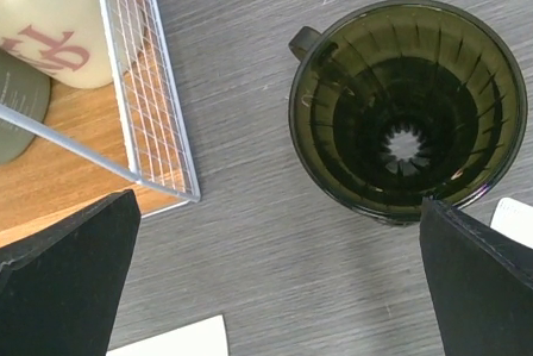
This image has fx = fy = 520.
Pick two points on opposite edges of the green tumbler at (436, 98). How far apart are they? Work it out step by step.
True size: about 10.4 cm
Edge pixels: (295, 146), (519, 71)
Size in pixels = sqrt((519 - 295)^2 + (146 - 71)^2) = 236 px
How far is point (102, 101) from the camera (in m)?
0.356
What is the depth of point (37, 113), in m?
0.354
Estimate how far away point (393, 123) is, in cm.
30.4
